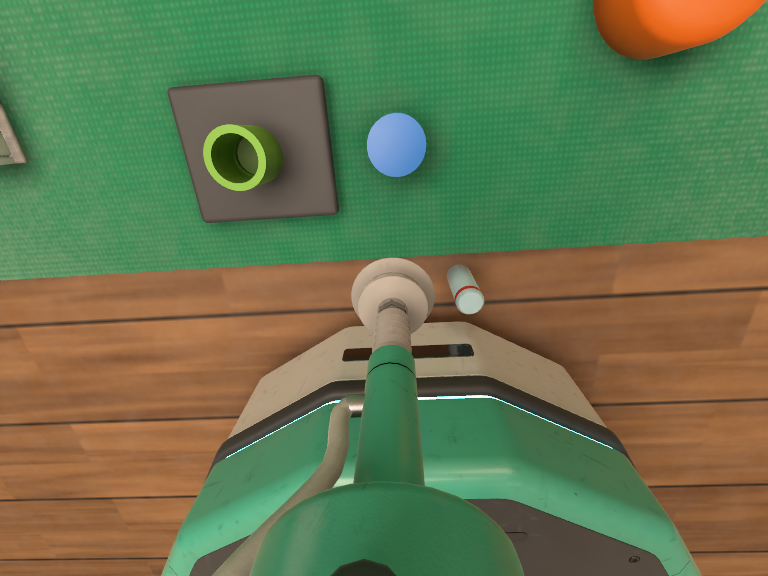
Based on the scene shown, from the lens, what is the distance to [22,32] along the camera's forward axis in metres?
0.35

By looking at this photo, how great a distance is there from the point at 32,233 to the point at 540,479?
0.61 metres

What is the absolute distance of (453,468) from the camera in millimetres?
253

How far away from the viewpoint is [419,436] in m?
0.10

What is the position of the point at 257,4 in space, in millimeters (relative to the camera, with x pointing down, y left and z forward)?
(-272, 121, 340)

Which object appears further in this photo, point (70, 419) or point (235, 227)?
point (70, 419)

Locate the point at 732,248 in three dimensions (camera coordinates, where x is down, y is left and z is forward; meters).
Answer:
(-0.047, -0.419, 0.426)

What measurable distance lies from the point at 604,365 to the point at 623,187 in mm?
247

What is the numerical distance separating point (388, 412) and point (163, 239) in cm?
44.6

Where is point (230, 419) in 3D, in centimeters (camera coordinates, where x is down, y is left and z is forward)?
(20.8, 24.2, 55.9)

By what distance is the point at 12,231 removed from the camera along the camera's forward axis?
440mm

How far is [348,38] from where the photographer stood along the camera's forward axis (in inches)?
13.74

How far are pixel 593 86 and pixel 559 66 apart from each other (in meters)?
0.04

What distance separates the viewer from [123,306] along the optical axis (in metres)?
0.48

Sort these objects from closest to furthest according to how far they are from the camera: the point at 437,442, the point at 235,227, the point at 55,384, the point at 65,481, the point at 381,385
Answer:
the point at 381,385 → the point at 437,442 → the point at 235,227 → the point at 55,384 → the point at 65,481

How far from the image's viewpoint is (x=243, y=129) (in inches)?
12.51

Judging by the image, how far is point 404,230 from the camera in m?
0.42

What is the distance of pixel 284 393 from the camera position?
0.39 meters

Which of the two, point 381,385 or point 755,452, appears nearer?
point 381,385

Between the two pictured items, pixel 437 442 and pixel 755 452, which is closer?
pixel 437 442

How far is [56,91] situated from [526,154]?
19.95 inches

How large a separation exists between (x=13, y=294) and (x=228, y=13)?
467 mm

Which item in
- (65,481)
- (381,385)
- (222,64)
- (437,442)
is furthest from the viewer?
(65,481)
